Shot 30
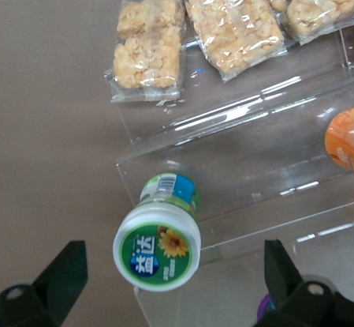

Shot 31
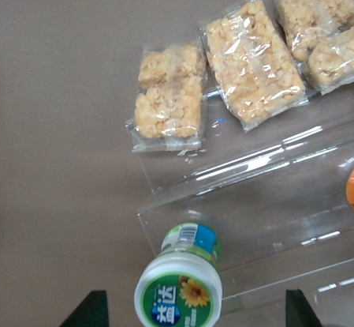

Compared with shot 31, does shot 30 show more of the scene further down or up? down
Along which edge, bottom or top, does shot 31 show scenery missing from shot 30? top
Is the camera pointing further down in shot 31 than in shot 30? no
